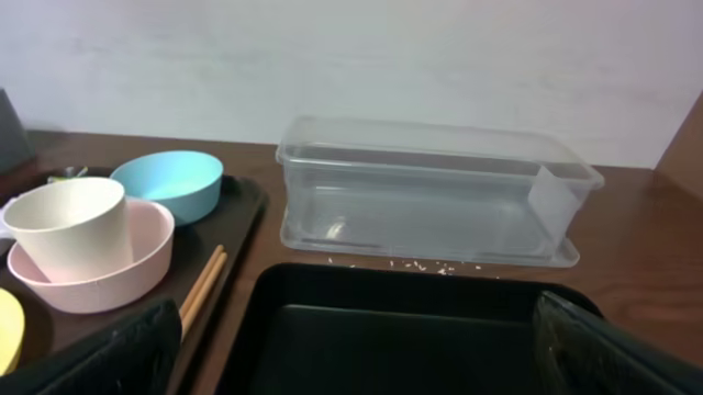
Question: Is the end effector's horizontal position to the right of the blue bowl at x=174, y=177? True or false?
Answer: true

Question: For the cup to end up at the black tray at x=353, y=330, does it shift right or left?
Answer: right

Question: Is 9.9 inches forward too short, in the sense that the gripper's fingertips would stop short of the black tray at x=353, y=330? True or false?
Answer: false

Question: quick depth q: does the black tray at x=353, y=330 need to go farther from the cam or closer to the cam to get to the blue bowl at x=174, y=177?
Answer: farther

